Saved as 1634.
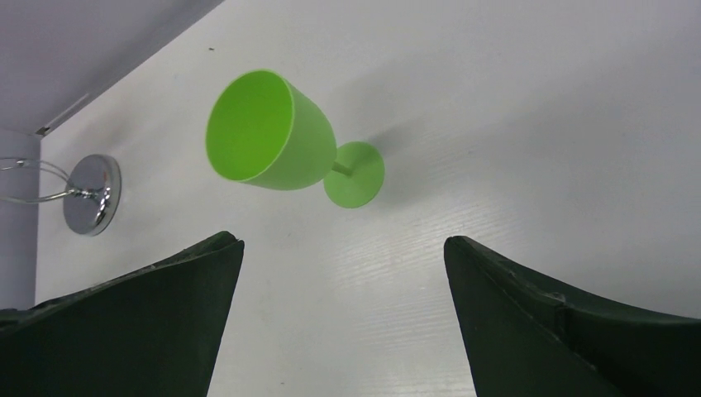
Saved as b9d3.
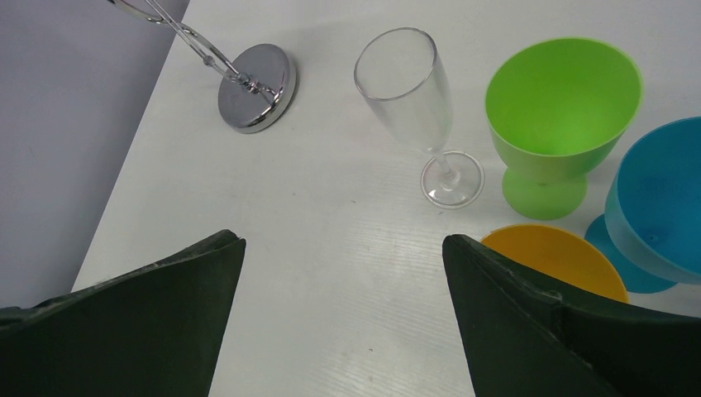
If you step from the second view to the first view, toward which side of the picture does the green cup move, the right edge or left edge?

Left edge.

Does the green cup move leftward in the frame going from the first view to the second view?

No.

